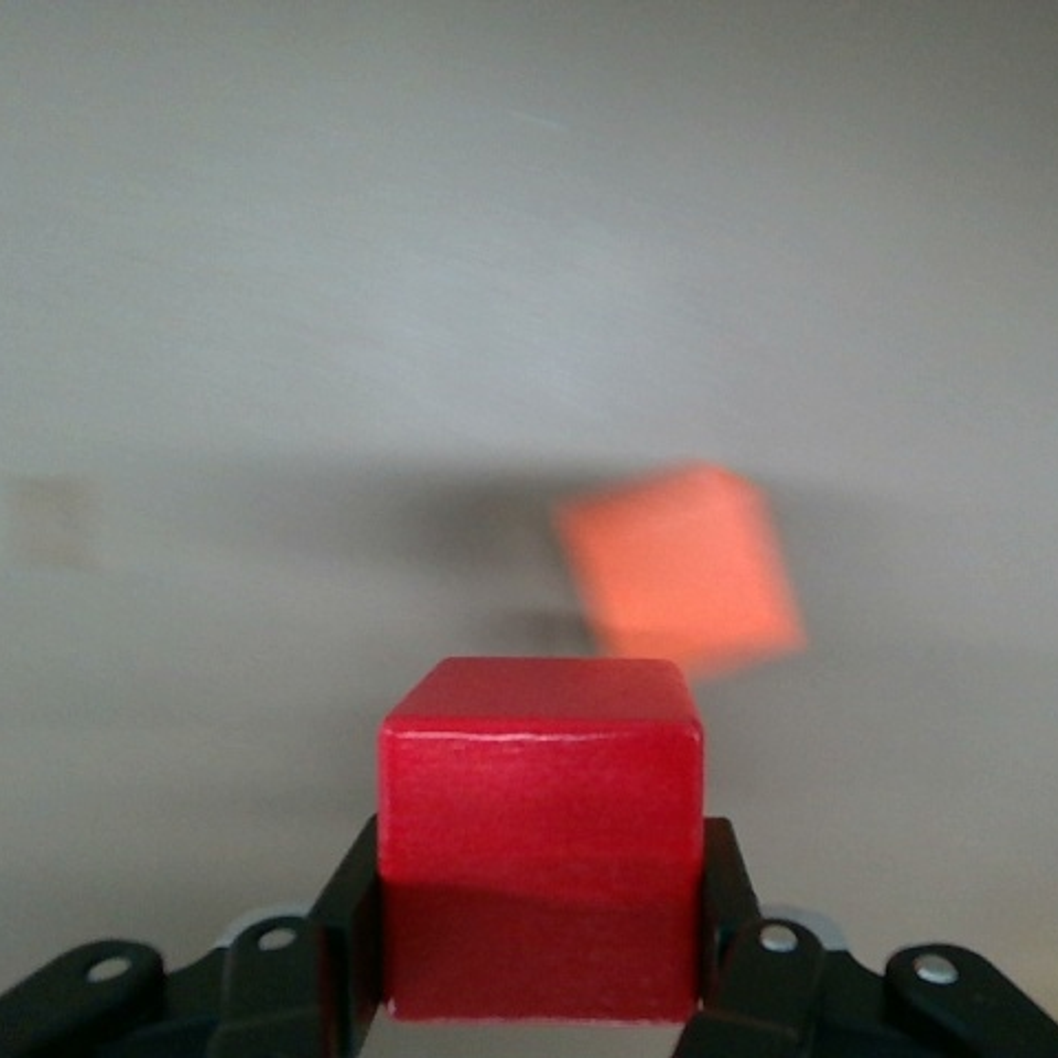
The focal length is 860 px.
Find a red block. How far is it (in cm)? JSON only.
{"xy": [538, 776], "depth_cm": 12.8}
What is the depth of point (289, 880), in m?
0.283
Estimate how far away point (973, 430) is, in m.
0.285
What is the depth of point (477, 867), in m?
0.129
